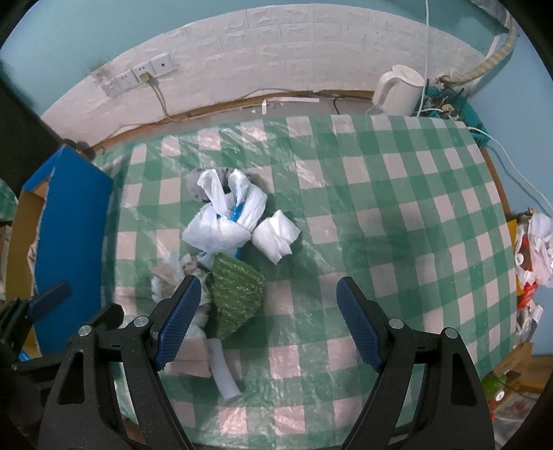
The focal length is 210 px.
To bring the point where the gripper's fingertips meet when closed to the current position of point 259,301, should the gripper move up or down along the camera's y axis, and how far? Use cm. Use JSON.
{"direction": "down", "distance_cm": 3.7}

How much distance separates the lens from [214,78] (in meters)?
0.641

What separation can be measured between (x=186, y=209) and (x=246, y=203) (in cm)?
8.5

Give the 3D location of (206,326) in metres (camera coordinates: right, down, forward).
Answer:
(-0.061, 0.102, 0.189)

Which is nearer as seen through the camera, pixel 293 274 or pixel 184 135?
pixel 293 274

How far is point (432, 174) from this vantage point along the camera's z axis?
227 millimetres

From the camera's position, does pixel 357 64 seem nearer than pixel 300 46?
No

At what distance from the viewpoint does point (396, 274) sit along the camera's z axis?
8.01 inches

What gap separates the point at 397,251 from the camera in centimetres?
21.1

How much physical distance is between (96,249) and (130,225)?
72mm

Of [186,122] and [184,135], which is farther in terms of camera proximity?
[186,122]

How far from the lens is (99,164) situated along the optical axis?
0.952ft

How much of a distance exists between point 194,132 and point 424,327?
385 mm

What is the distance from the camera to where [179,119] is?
80.5 cm

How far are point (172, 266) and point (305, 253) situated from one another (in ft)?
0.445

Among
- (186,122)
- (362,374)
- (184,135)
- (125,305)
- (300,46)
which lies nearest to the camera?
(362,374)

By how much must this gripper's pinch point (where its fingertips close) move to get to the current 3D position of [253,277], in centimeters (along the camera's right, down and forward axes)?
(-1.3, 1.2, 6.2)

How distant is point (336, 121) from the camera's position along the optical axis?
0.807 ft

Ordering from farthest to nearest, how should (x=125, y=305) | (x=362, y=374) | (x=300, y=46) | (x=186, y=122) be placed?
1. (x=186, y=122)
2. (x=300, y=46)
3. (x=125, y=305)
4. (x=362, y=374)

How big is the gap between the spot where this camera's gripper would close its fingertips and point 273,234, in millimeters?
80

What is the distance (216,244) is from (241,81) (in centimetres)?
72.6

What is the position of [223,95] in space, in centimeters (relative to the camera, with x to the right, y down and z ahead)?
(-17.3, -51.2, 72.7)

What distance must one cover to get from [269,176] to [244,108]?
67.9 cm

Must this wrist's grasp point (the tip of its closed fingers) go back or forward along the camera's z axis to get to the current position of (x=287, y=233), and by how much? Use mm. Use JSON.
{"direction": "forward", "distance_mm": 81}

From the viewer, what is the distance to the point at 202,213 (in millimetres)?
213

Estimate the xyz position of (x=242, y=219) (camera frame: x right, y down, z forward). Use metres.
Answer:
(-0.024, -0.005, 0.208)

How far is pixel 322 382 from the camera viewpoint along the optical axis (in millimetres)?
170
